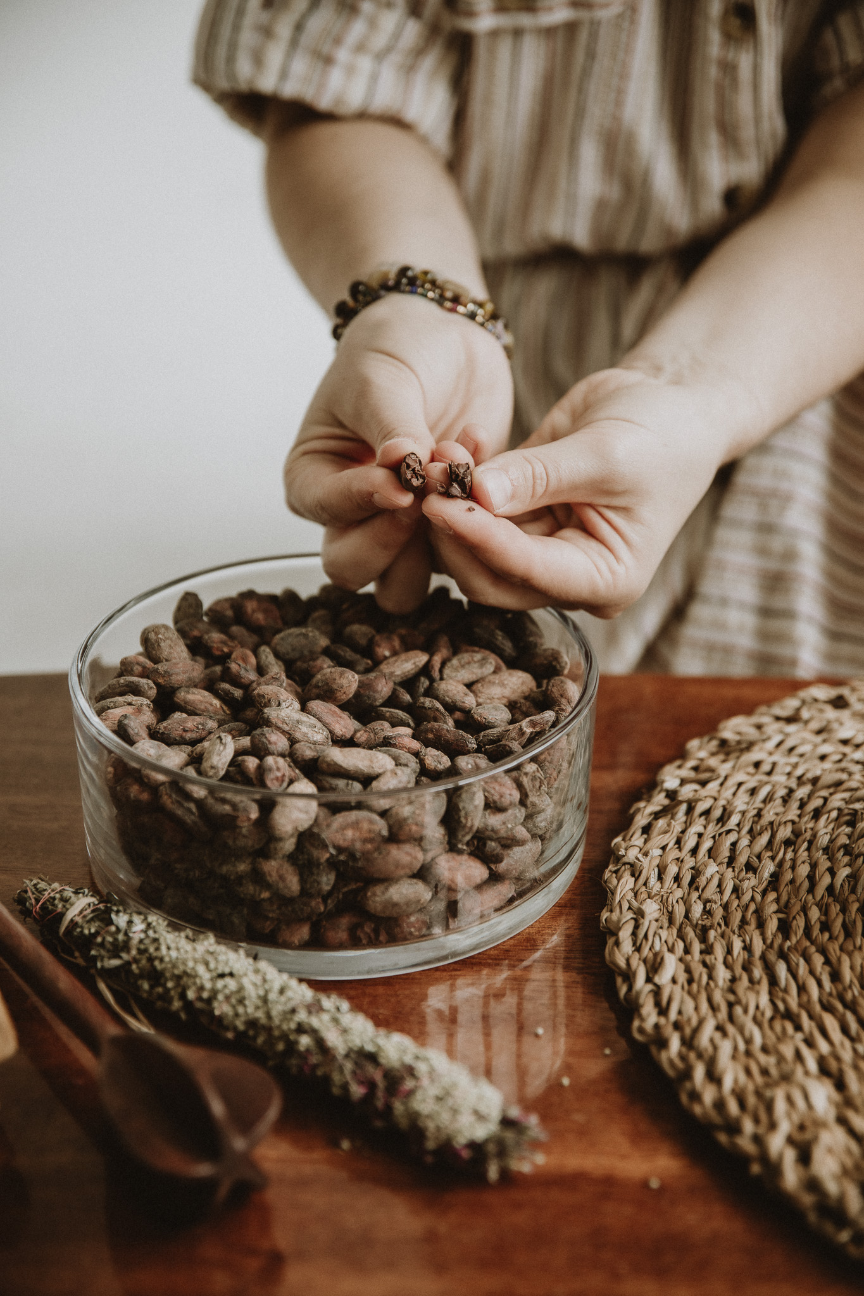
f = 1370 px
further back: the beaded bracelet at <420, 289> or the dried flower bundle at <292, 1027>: the beaded bracelet
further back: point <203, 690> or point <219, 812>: point <203, 690>
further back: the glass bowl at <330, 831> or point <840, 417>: point <840, 417>
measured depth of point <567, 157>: 0.726 metres
